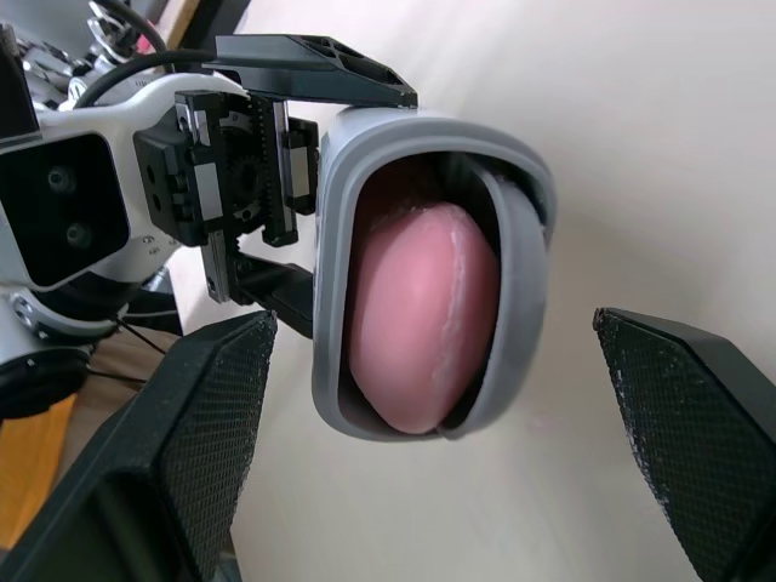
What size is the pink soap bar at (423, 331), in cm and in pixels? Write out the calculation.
True size ~ 3.9 cm
Edges: (419, 433), (428, 208)
Size in pixels = sqrt((428 - 419)**2 + (433 - 208)**2) = 225 px
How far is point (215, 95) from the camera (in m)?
0.151
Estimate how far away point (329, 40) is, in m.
0.126
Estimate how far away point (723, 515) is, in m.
0.065
